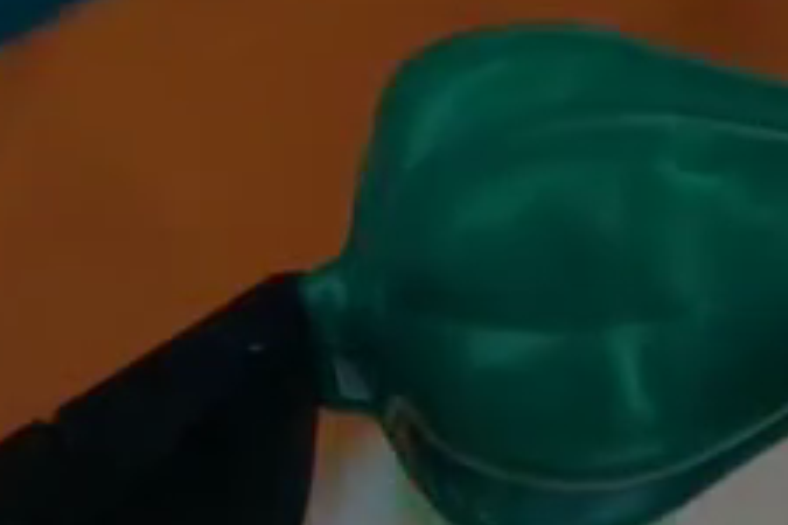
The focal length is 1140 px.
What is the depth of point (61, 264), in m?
0.220
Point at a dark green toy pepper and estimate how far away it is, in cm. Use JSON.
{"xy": [618, 323], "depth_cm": 8.6}
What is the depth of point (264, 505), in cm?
8.8
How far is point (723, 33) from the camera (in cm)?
18.8
